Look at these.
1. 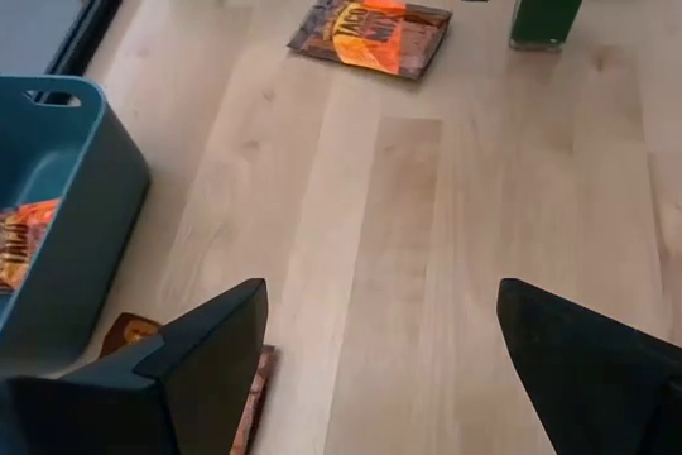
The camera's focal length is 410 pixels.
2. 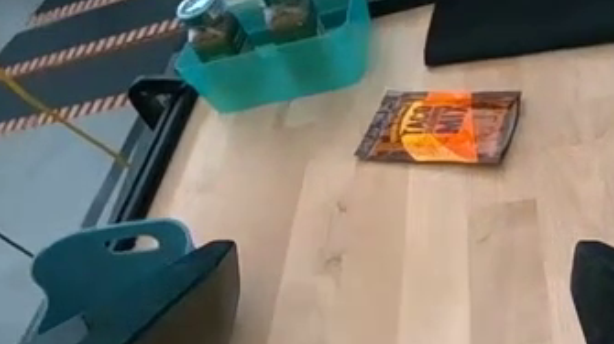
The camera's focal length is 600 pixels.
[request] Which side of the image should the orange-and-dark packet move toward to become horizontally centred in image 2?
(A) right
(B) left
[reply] (B) left
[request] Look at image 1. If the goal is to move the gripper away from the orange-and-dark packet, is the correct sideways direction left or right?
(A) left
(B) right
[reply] (B) right
